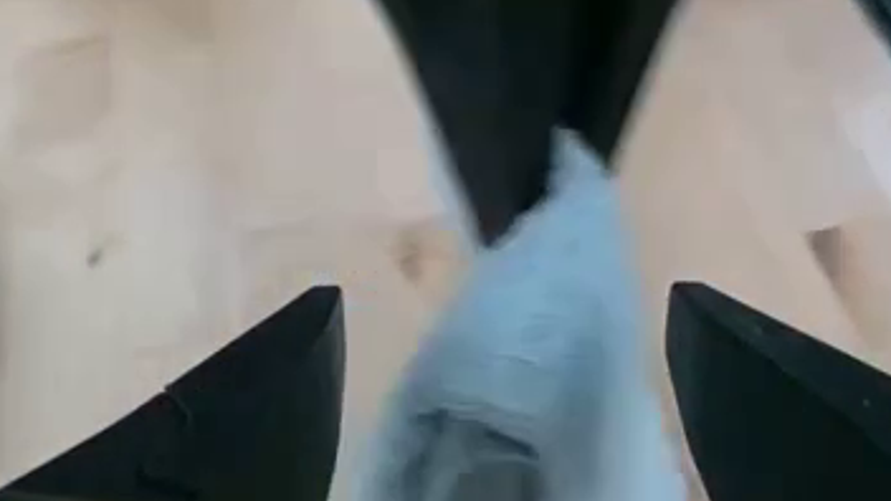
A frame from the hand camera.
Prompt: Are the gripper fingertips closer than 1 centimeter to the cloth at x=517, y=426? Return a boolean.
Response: false

